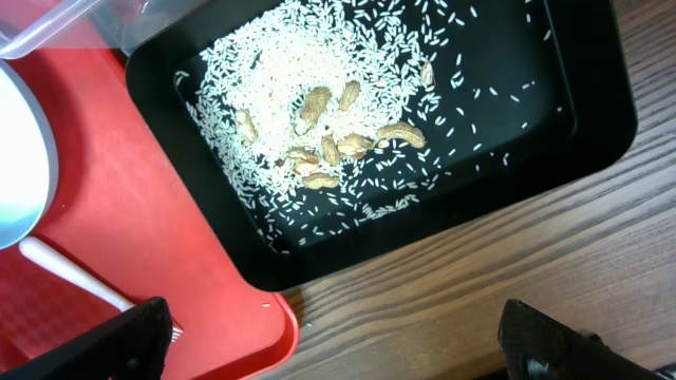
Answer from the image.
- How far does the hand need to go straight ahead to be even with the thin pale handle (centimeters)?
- 17.0 cm
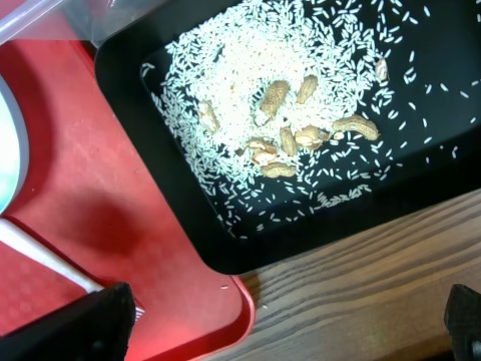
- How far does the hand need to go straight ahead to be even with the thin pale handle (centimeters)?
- 17.2 cm
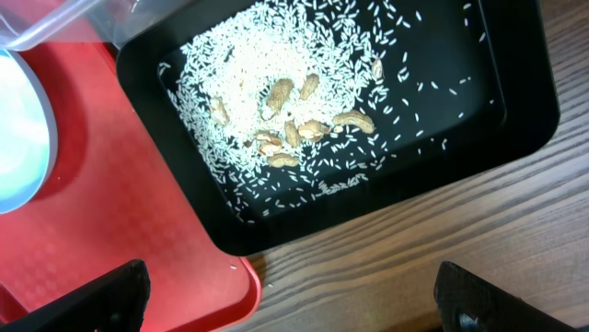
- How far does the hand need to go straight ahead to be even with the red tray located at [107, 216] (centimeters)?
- 17.5 cm
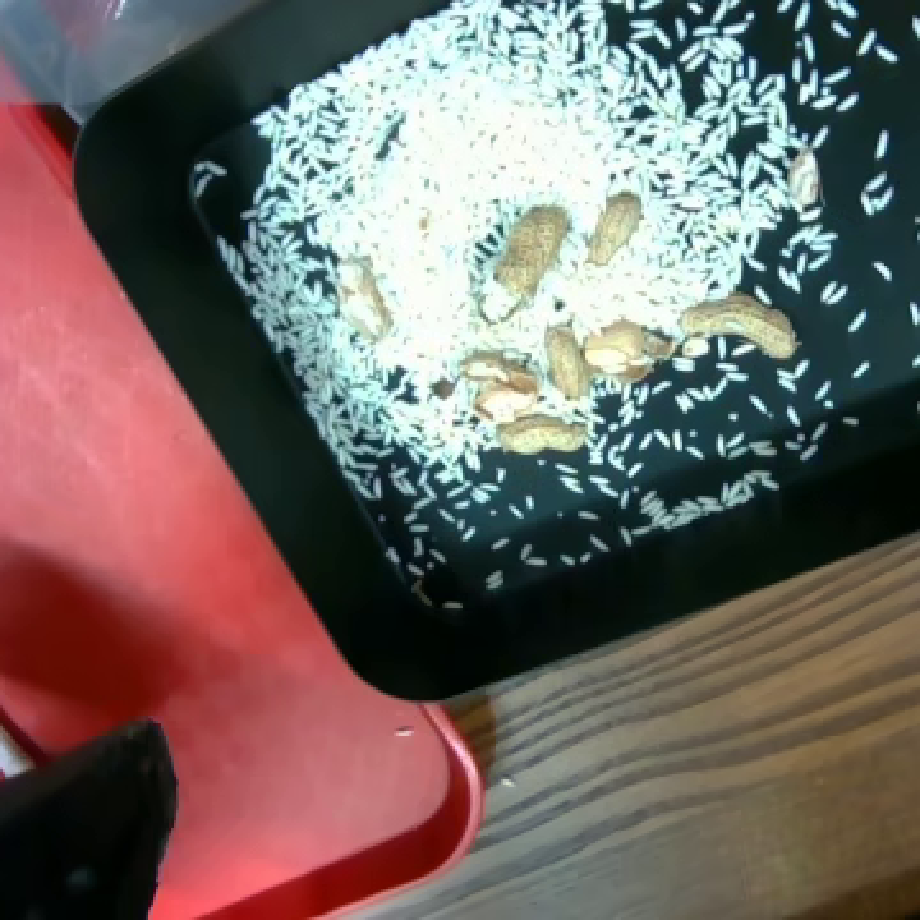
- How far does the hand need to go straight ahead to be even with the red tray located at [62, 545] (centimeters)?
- 17.6 cm
